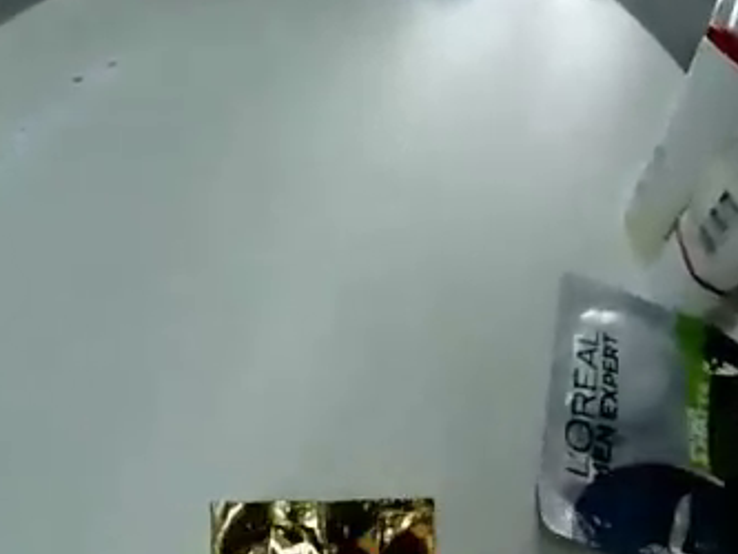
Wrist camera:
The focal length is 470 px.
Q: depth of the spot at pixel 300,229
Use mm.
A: 206
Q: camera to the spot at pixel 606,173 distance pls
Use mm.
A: 268
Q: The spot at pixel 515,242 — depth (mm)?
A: 213
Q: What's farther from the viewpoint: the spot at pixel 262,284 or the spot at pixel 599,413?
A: spot at pixel 262,284
